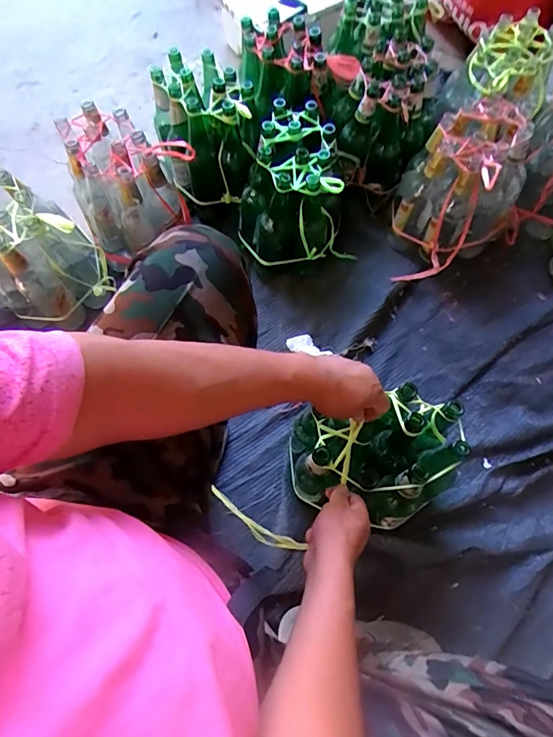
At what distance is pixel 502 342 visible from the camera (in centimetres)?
88.8

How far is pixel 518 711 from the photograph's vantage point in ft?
1.131

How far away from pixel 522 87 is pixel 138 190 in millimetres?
834

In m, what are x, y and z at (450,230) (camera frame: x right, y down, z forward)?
(0.358, -0.283, 0.884)

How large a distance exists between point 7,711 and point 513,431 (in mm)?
880

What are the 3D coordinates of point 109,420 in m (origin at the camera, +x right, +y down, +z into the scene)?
(-0.137, 0.043, 0.350)

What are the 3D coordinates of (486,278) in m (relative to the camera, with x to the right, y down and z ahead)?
(0.468, -0.201, 0.958)

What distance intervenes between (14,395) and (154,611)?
164mm

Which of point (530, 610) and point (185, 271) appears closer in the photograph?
point (185, 271)

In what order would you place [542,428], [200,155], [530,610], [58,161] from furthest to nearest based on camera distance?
1. [58,161]
2. [200,155]
3. [542,428]
4. [530,610]

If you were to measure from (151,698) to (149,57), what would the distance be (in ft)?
6.739

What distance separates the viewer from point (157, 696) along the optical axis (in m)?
0.239

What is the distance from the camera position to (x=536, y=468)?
818 millimetres

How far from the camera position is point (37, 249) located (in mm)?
865

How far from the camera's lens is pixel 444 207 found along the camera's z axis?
33.01 inches

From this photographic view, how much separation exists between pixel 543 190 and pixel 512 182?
0.295 ft

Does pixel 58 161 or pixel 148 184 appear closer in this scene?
pixel 148 184

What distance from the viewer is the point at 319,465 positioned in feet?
2.002

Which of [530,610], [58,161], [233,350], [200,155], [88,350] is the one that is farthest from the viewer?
[58,161]

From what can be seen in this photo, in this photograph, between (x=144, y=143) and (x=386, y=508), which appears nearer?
(x=386, y=508)

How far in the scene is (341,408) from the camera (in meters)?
0.513

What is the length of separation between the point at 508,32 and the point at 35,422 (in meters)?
1.190

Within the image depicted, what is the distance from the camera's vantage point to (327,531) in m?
0.501
